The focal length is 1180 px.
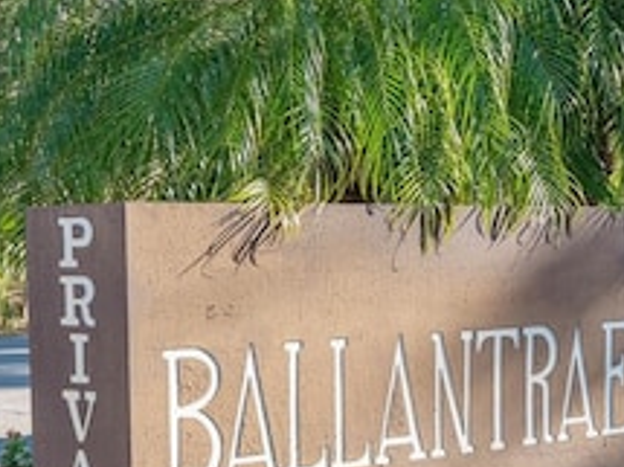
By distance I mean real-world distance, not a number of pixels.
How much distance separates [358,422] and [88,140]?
5.05 feet

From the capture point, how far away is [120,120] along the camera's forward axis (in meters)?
4.52

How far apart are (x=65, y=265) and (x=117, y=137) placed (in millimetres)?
757

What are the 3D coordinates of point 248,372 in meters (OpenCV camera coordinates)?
(-0.22, 0.49, 4.14)

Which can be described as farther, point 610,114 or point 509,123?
point 610,114

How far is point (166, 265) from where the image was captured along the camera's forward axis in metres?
3.91

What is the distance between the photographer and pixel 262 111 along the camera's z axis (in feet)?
14.3

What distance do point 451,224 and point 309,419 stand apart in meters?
1.01

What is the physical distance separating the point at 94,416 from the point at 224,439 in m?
0.46

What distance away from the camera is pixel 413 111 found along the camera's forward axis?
14.4 ft

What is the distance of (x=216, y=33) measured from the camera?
4.65m

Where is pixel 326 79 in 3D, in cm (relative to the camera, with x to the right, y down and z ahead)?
(6, -58, 450)

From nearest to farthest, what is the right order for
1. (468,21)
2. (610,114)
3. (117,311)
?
(117,311) < (468,21) < (610,114)

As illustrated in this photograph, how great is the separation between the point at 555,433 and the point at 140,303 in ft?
7.14

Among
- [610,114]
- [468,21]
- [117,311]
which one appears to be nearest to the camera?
[117,311]

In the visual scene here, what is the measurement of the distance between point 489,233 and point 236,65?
128cm

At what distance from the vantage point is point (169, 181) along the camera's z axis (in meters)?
4.67

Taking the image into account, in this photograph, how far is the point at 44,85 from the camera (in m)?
5.11

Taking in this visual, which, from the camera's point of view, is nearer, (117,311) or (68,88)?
(117,311)

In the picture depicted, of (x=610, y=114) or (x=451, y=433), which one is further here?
(x=610, y=114)

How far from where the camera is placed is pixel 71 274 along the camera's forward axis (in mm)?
3953

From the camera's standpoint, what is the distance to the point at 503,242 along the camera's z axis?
4.96 m

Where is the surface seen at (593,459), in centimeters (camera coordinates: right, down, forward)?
(128, 103, 527)
